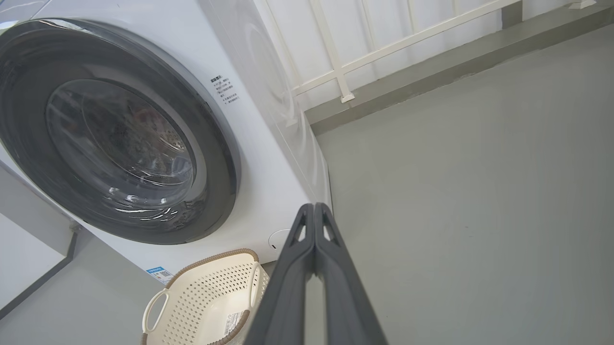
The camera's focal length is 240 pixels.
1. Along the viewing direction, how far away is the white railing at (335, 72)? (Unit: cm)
108 centimeters
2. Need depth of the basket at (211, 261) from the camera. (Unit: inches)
23 inches
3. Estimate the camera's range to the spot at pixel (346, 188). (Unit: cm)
78 centimeters
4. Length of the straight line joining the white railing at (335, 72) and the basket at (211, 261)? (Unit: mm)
916 millimeters
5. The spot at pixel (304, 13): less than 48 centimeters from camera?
No
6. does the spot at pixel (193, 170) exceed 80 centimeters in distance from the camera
No
